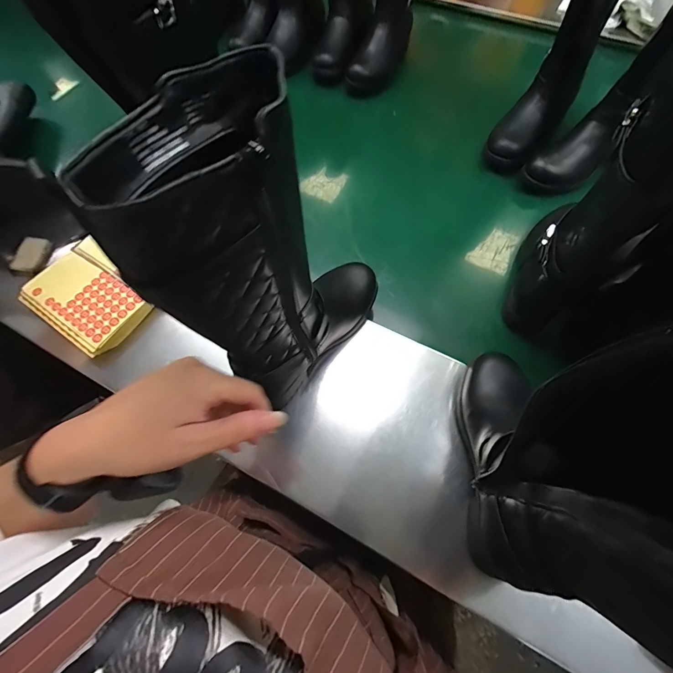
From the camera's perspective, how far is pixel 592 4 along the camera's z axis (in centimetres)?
50.3

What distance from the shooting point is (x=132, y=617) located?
0.181 metres

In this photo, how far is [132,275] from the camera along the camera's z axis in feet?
0.612

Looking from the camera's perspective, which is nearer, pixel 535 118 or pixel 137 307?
pixel 137 307

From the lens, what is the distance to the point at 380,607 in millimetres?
380

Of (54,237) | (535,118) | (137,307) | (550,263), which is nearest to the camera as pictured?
(550,263)

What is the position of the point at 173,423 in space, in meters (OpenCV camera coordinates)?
(-0.103, 0.055, 0.227)

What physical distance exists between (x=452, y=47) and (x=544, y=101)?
58.3cm

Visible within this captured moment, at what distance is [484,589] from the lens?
1.264 feet

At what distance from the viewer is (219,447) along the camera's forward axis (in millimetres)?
239

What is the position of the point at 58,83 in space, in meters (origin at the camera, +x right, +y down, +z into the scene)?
(-0.857, -0.780, 1.104)

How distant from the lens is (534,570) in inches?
11.28

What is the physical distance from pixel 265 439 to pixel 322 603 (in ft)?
1.225

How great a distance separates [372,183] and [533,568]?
80.4 centimetres

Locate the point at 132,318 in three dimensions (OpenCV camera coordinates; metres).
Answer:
(-0.271, -0.024, 0.477)

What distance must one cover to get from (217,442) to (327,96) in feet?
2.708

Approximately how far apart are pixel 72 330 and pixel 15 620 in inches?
15.10

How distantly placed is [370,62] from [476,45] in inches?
21.68

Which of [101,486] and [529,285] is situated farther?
[529,285]

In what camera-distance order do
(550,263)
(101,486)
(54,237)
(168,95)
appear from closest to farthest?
(168,95) < (101,486) < (550,263) < (54,237)

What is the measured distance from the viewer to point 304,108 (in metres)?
0.838

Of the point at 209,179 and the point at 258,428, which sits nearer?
the point at 209,179

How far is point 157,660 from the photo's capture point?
0.173 m
